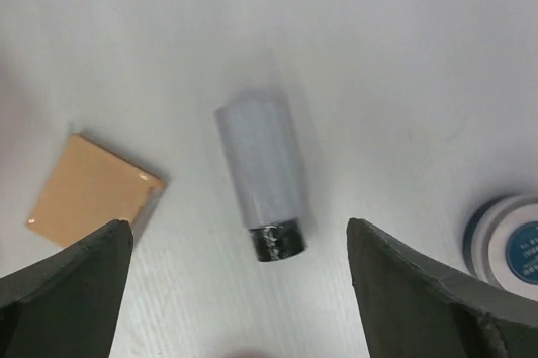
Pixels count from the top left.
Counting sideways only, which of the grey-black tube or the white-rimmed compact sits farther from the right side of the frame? the grey-black tube
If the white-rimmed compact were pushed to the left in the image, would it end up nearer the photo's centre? yes
